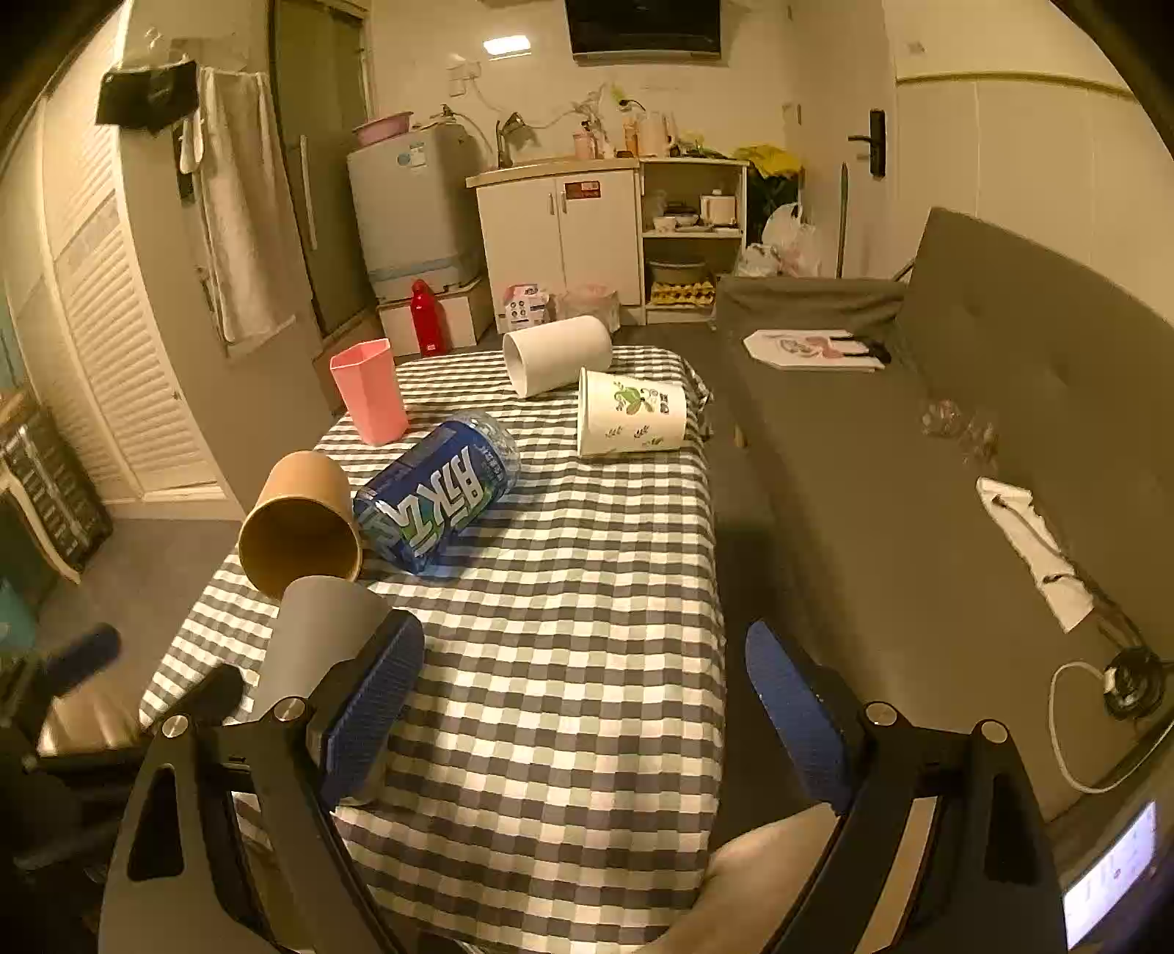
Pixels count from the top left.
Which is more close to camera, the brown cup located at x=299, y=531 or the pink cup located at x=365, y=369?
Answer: the brown cup
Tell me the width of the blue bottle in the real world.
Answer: 6.4 cm
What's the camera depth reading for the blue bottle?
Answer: 28.6 cm
